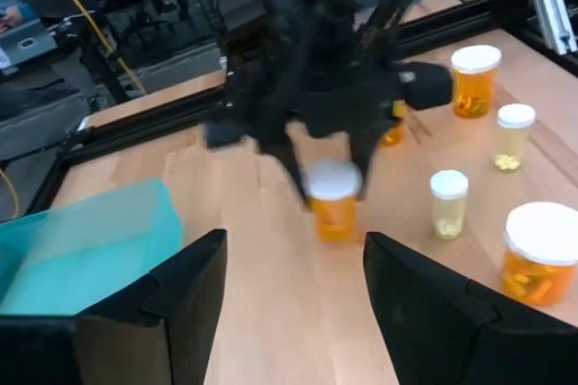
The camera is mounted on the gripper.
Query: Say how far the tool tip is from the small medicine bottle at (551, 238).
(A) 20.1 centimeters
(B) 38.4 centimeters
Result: A
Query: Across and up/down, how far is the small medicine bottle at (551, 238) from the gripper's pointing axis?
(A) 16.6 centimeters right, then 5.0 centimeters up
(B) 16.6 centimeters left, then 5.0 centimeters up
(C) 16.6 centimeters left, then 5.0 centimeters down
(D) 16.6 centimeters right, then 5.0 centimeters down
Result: D
